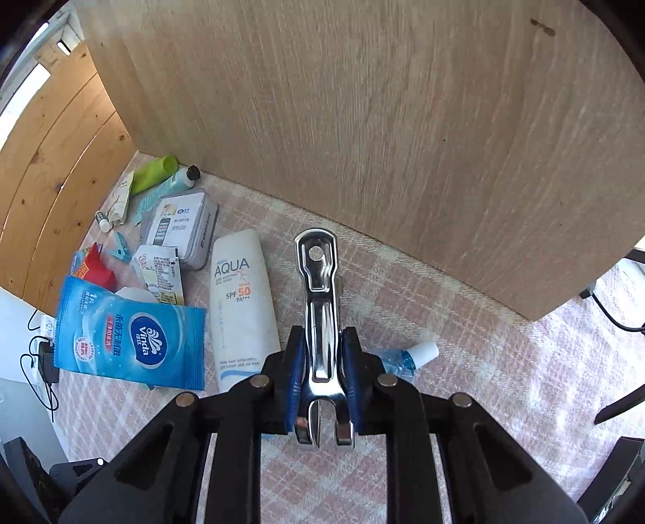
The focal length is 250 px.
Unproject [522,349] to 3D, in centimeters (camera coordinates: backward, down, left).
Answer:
(-11.9, 5.4, -13.3)

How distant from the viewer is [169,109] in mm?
157

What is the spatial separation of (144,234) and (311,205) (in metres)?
0.17

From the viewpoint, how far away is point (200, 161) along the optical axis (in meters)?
0.21

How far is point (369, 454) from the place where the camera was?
122 millimetres

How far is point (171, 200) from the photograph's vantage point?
190 millimetres

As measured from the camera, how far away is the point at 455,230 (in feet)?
0.38

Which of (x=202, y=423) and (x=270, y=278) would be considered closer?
(x=202, y=423)

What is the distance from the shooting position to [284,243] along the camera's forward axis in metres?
0.18

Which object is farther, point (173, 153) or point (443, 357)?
point (173, 153)

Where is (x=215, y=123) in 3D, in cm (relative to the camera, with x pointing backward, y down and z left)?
(-14.9, -10.8, 8.0)

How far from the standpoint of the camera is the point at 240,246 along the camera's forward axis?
160mm

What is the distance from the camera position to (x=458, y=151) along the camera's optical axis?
0.265ft

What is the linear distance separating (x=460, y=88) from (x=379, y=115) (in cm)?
3.8

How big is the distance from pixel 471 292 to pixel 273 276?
5.34 inches

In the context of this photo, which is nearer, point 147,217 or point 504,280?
point 504,280

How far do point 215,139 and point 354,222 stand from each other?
0.426 ft

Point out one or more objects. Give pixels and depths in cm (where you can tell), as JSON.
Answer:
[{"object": "small clear bottle", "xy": [407, 359]}, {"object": "white AQUA tube", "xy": [242, 310], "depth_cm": 14.1}, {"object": "shiny metal clip", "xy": [319, 274], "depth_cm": 10.7}, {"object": "wooden panel", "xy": [363, 121], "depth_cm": 9.5}, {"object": "blue wipes pack", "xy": [129, 335], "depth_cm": 12.7}]
